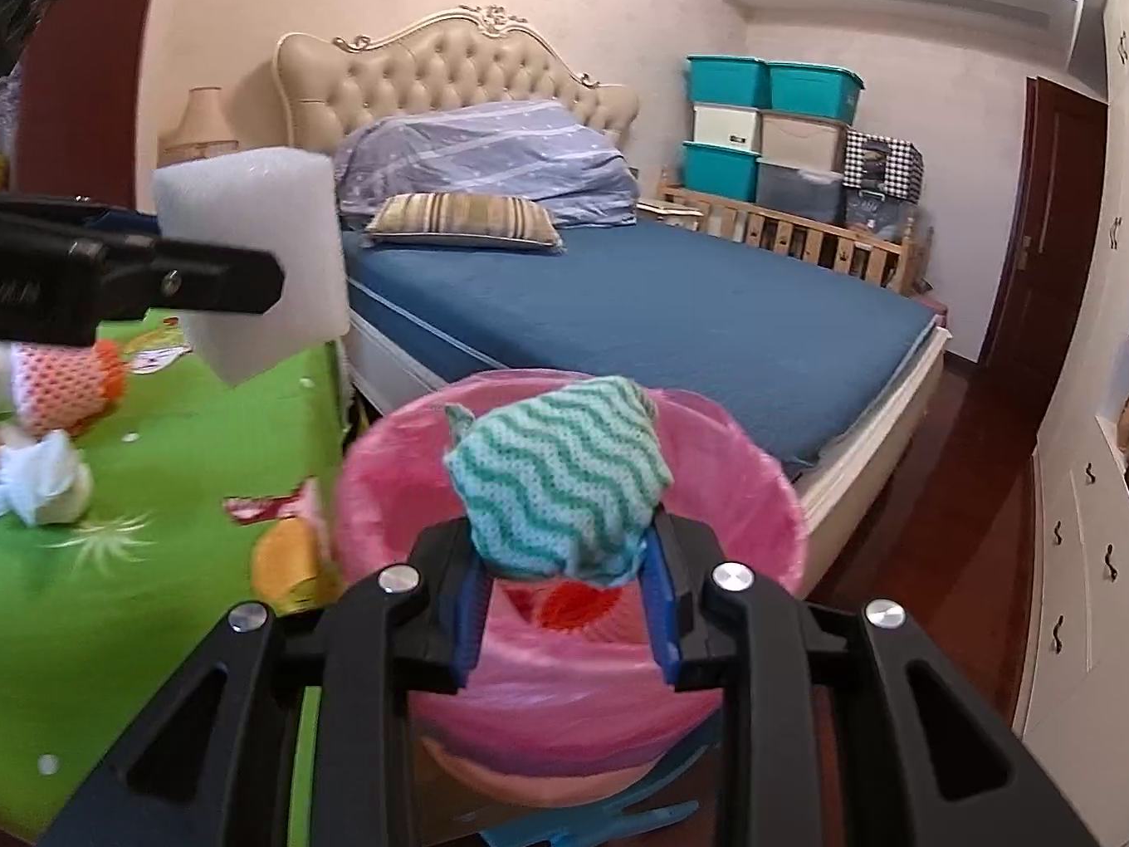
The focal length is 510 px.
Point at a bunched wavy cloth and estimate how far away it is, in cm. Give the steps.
Pixel: (561, 476)
Edges: (464, 510), (670, 471)
Size in the image = √((670 - 464)² + (510 - 471)²) = 210 px
True size ≈ 4.1 cm
Distance = focal length · true size / size in the image = 510 · 4.1 / 210 = 10.0 cm
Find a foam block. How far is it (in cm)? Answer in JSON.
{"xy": [281, 212], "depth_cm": 12.3}
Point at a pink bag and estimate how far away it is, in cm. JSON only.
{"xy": [744, 476], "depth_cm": 27.4}
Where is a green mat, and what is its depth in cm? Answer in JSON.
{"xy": [154, 476], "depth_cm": 21.9}
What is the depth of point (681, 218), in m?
3.10
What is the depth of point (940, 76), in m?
2.45
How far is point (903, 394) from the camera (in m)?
1.01
